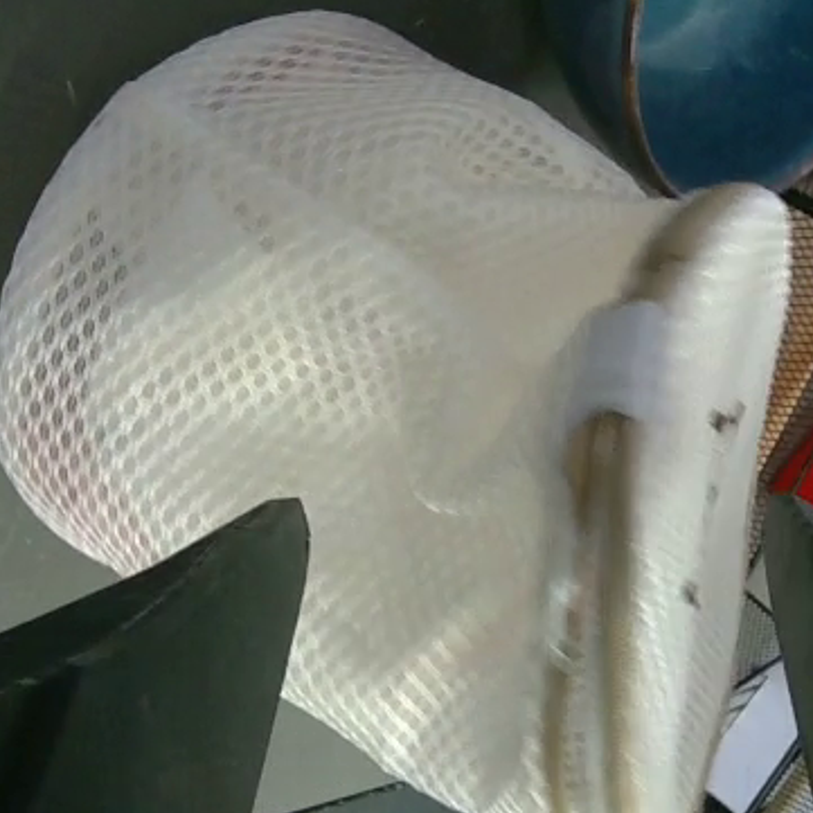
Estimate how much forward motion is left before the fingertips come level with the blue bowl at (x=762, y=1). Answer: 22.3 centimeters
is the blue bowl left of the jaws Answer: no
